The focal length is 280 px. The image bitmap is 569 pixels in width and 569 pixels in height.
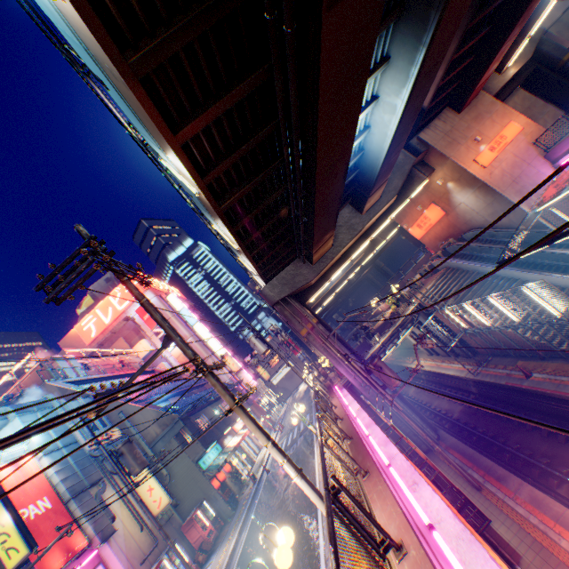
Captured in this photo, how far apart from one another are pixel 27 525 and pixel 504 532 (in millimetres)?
16835

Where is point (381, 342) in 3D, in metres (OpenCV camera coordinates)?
(8.21, 4.91, 23.98)

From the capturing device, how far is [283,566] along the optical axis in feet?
13.8

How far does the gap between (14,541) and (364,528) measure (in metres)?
11.7

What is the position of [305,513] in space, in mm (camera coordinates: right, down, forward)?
(783, 8581, 10664)

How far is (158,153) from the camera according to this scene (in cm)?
891

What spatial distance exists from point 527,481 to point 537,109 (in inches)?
1160

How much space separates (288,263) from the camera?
2223 cm

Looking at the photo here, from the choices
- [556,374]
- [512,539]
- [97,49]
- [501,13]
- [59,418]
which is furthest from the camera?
[501,13]

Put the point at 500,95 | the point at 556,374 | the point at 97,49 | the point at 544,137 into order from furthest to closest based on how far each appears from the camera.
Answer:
the point at 500,95
the point at 544,137
the point at 556,374
the point at 97,49

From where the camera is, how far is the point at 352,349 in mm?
20922

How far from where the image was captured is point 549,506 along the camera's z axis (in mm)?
10188

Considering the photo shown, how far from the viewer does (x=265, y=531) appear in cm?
1257

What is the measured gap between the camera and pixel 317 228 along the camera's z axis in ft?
50.2

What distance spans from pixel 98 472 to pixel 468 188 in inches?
1220

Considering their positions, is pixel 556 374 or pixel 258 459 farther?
pixel 258 459

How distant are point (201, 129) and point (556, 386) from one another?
19.1 m

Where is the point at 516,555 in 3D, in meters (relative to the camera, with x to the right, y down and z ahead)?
(8.04, 9.36, 9.84)

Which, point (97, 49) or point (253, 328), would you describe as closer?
point (97, 49)

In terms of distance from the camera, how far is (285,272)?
21141 mm

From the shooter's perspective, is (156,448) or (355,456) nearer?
(355,456)

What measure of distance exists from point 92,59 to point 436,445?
18173mm

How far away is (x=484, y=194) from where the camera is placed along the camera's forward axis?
21.7m
